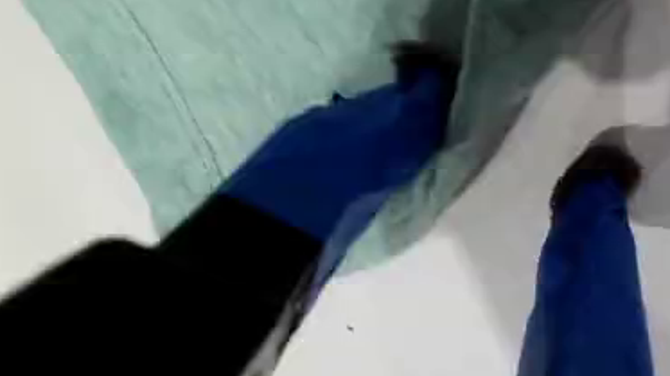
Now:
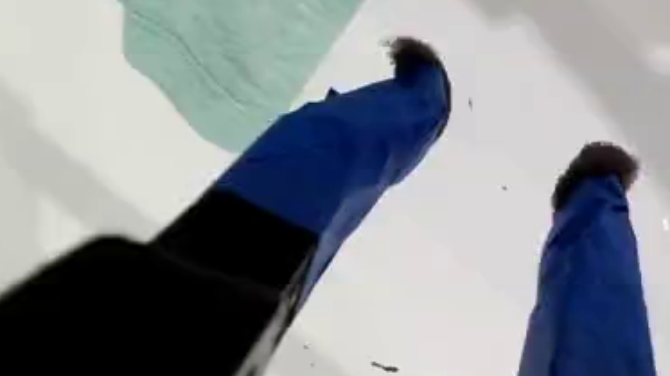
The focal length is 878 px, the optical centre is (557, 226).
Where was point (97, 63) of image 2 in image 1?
out of view
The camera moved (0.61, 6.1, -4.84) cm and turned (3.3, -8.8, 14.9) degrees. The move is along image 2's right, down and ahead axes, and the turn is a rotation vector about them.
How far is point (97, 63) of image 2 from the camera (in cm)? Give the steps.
In image 1: out of view, so can't triangulate
Estimated depth ≈ 27.7 cm
